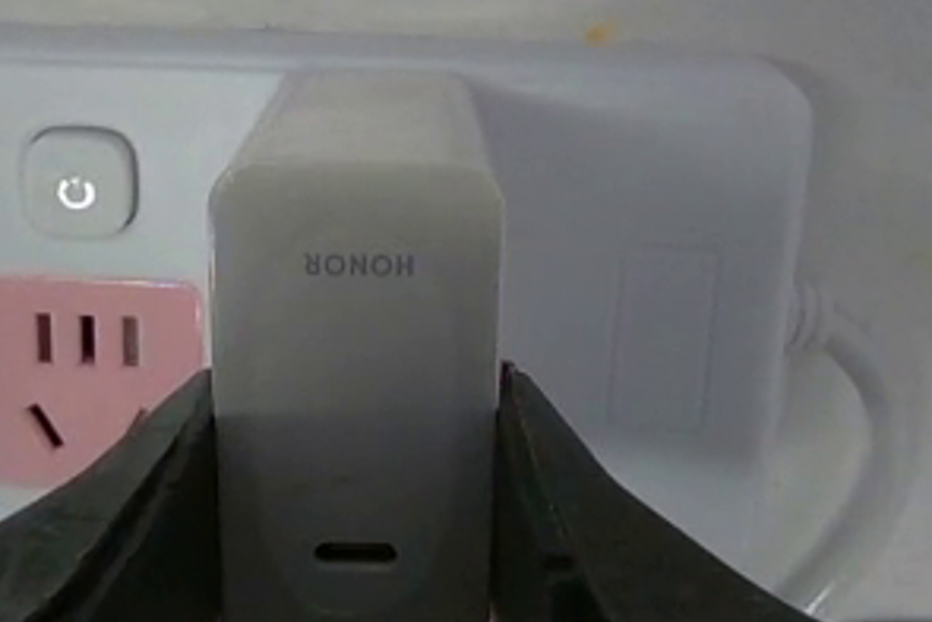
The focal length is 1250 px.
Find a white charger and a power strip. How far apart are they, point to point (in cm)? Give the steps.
White charger: at (355, 282), depth ≈ 11.8 cm
Power strip: at (646, 172), depth ≈ 16.6 cm
Difference in the image plane ≈ 3.9 cm
Depth difference = 16.6 − 11.8 = 4.8 cm
Straight-line distance = √(difference in the image plane² + depth difference²) = √(3.9² + 4.8²) = 6.2 cm
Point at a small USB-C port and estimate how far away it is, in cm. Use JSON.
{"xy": [355, 554], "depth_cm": 12.5}
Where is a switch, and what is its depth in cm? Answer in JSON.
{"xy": [83, 184], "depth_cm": 15.6}
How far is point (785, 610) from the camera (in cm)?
7.7
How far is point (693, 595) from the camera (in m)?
0.081
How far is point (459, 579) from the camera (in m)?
0.126
